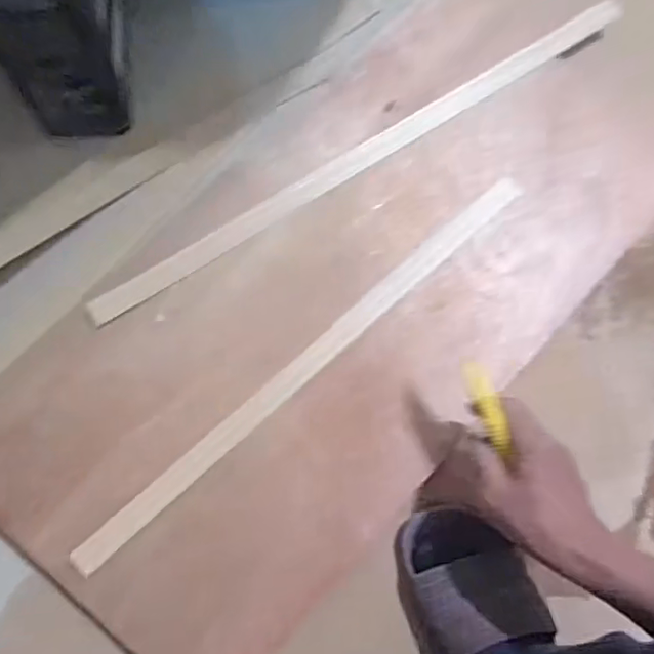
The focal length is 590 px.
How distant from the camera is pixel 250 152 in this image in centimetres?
58.0

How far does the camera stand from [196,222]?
0.584m

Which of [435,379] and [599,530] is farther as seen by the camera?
[435,379]

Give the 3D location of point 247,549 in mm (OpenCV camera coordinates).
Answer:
(-71, 200, 524)

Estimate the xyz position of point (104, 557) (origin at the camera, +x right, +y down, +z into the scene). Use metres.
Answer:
(-0.188, 0.194, 0.489)

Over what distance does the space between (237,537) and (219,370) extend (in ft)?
0.492

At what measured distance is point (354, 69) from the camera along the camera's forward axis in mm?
584

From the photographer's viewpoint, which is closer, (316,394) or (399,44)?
(316,394)

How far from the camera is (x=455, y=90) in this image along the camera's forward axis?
58.8cm

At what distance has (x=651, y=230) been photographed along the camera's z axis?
60.7cm

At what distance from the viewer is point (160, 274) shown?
53.4 cm

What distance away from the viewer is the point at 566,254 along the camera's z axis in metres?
0.587

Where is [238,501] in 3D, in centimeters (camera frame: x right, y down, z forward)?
(-7.9, 15.6, 52.3)

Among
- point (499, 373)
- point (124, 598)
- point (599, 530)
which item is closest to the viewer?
point (599, 530)

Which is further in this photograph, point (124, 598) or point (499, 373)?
point (499, 373)

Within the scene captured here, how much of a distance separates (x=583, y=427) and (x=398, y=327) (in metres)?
0.216

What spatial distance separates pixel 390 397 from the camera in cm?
54.2

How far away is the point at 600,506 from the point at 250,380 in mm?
361

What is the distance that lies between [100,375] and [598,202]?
1.663 ft

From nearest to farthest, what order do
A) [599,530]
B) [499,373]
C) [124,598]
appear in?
[599,530], [124,598], [499,373]

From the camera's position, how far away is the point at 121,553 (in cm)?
49.3

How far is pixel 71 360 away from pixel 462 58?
1.567 feet

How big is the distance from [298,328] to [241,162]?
17.6cm
